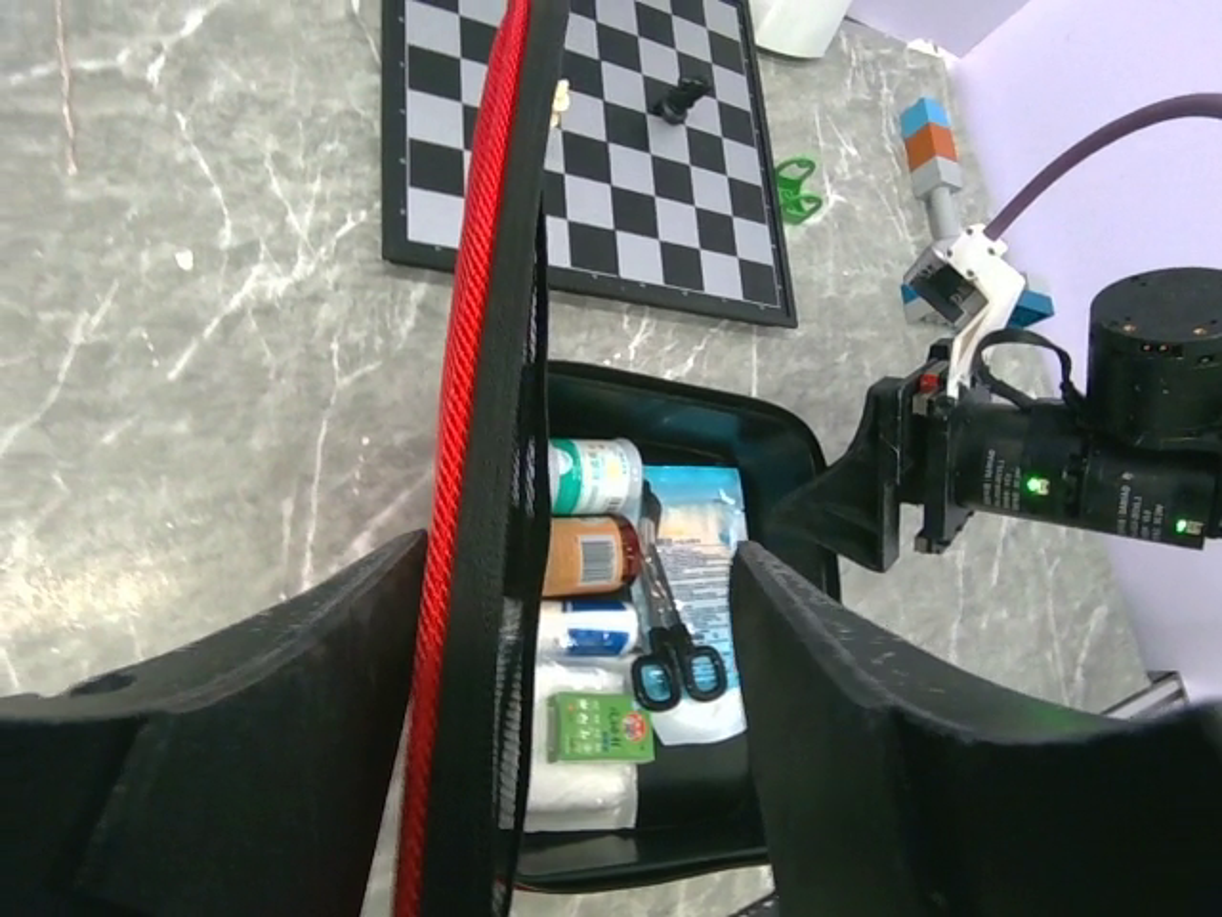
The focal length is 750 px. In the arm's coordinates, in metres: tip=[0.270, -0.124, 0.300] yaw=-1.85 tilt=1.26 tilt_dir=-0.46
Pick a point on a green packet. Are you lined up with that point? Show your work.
Green packet: pixel (596, 726)
Spot straight below the gripper: (337, 652)
Gap right in the image ≈ 0.134 m
Gap up in the image ≈ -0.034 m
Image right, in the arm's axes = (cos(yaw), sin(yaw)) = (cos(-1.85), sin(-1.85)) = (-0.276, -0.961)
Image up, in the arm's axes = (-sin(yaw), cos(yaw)) = (0.961, -0.276)
Move = gap right × image right + gap up × image up = 0.134 × (-0.276, -0.961) + (-0.034) × (0.961, -0.276) = (-0.070, -0.119) m
New position = tip + move = (0.270, -0.124) + (-0.070, -0.119) = (0.200, -0.243) m
Length of the move = √((-0.070)² + (-0.119)²) = 0.138 m
Lined up (within 0.02 m)? 0.138 ≥ 0.02, so no
